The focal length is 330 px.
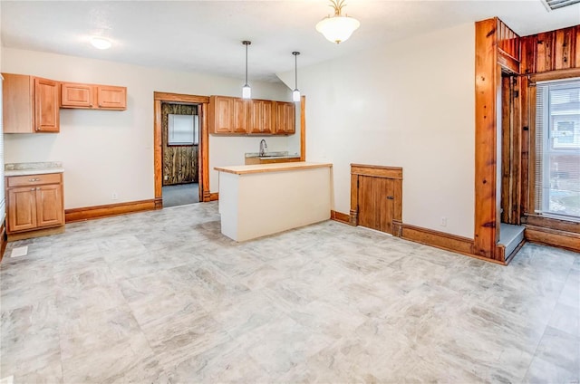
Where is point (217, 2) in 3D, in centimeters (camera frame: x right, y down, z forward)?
(-71, -187, 324)

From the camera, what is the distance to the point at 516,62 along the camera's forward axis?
423cm

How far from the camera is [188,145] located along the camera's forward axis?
10156 millimetres

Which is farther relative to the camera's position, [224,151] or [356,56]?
[224,151]

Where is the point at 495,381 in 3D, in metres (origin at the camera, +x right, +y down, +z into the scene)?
(1.16, 1.07, 1.85)

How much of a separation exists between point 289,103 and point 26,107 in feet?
16.4

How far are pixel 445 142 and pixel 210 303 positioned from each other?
3286 millimetres

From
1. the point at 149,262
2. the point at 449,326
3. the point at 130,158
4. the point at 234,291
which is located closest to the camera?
the point at 449,326

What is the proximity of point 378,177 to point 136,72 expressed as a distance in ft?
15.4

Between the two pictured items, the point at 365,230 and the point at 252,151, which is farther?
the point at 252,151

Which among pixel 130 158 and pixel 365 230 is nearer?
pixel 365 230

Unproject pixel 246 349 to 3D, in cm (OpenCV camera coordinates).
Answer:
(-29, 104, 216)

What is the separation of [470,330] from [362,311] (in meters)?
0.78

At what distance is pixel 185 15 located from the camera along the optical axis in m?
3.58

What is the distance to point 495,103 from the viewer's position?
360 centimetres

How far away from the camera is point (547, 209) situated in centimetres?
429

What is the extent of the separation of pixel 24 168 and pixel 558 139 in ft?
24.7

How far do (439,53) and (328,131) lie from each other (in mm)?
2088

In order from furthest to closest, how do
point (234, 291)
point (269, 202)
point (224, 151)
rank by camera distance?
point (224, 151) > point (269, 202) > point (234, 291)

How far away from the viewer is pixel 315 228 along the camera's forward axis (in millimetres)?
5125

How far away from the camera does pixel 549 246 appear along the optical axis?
13.8 feet

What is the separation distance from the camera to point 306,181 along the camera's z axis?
17.1ft

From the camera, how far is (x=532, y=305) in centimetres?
271
